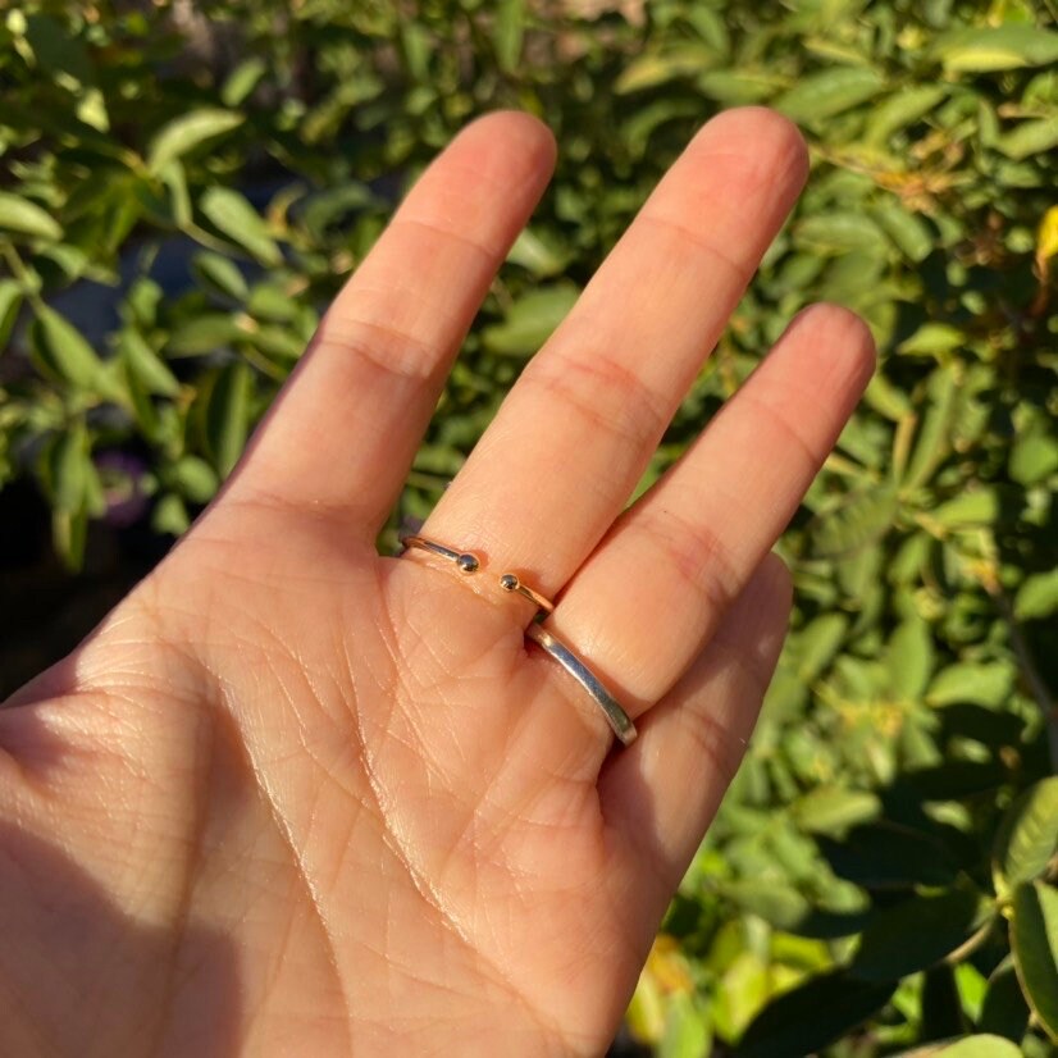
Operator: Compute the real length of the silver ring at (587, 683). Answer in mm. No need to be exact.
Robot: 19 mm
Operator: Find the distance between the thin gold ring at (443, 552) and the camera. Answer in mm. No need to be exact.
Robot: 243 mm
